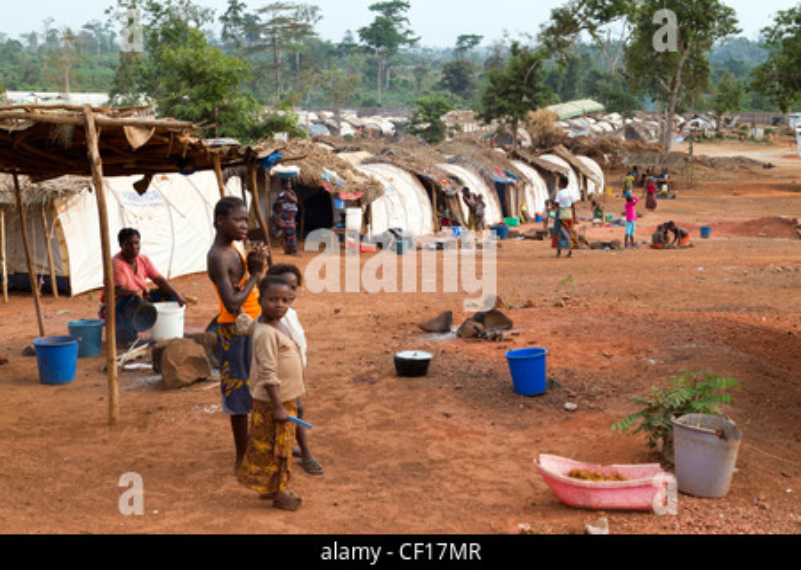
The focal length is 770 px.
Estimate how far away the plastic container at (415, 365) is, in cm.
675.4
